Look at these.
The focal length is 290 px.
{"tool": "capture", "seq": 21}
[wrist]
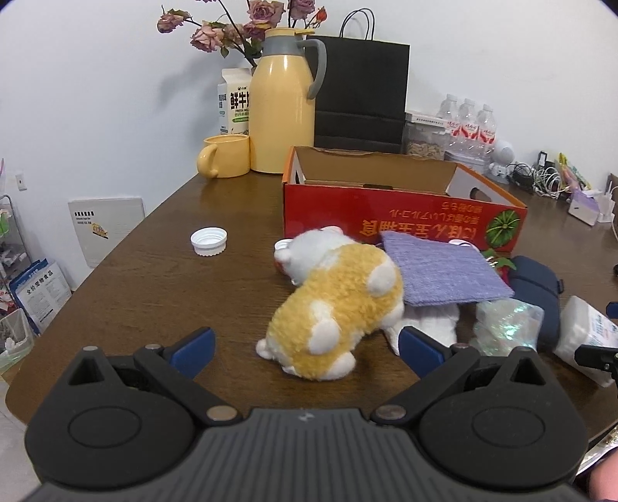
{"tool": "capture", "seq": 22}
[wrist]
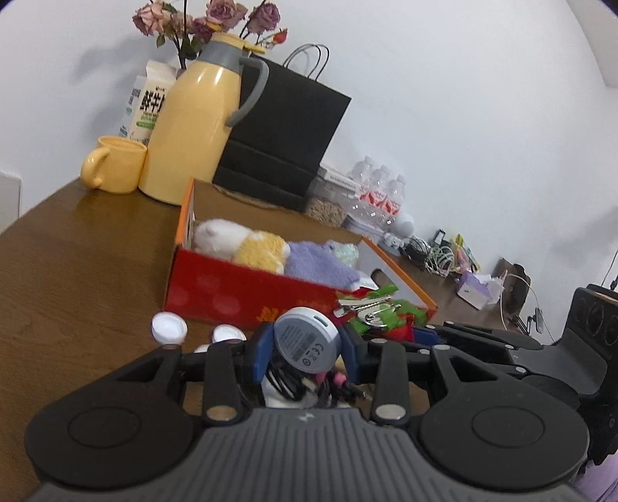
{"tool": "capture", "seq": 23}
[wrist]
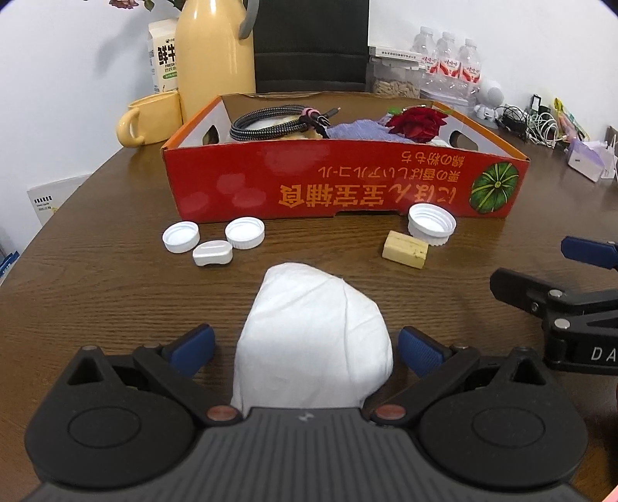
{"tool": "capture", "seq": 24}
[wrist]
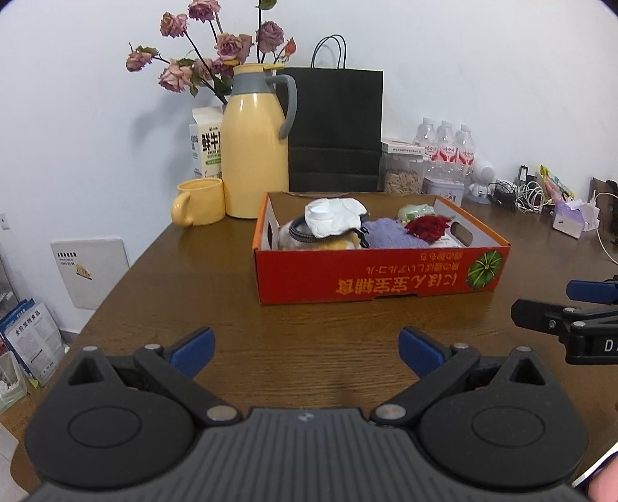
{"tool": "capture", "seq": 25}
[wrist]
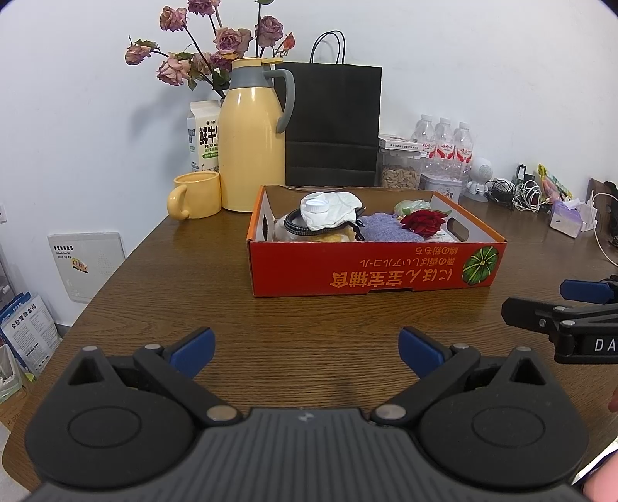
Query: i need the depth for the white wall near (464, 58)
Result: 0.602 m
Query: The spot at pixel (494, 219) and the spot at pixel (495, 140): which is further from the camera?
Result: the spot at pixel (495, 140)
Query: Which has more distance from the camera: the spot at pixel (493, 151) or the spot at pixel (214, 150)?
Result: the spot at pixel (493, 151)
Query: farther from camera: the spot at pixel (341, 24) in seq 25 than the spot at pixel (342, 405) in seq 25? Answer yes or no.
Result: yes
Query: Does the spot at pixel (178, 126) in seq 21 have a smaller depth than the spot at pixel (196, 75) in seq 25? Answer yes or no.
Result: no
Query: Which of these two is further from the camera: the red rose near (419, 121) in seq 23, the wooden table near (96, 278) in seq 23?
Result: the red rose
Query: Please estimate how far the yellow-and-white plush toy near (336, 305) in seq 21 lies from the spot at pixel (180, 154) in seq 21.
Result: 0.829 m
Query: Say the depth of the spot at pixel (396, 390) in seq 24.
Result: 0.217 m
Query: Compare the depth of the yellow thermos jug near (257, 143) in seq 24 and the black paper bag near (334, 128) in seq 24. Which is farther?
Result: the black paper bag
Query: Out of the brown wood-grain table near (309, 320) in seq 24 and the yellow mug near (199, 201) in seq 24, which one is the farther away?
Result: the yellow mug
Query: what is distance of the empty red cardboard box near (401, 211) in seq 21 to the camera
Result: 0.303 m
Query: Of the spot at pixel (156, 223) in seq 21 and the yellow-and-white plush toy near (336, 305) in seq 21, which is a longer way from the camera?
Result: the spot at pixel (156, 223) in seq 21
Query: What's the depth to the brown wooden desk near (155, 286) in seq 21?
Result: 0.255 m
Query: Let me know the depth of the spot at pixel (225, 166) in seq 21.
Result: 0.530 m
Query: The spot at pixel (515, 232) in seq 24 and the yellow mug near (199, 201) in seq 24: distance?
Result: 0.694 m
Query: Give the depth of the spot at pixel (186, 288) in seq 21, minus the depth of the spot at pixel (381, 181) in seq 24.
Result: -0.438 m
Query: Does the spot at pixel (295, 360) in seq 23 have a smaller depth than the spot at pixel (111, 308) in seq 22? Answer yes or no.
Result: yes
